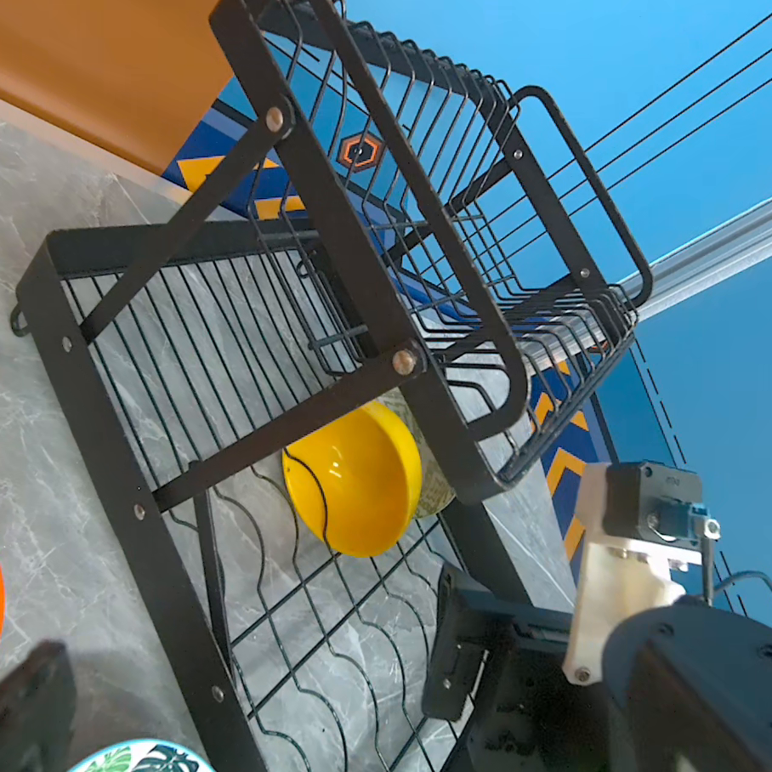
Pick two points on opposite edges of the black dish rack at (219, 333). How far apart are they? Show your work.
Actual span: about 36.6 cm
Opposite edges: (194, 720), (414, 44)
Apparent span = sqrt((414 - 194)^2 + (720 - 44)^2) = 711 px
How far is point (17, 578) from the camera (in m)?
0.30
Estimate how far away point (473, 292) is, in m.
0.18
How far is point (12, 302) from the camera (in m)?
0.36
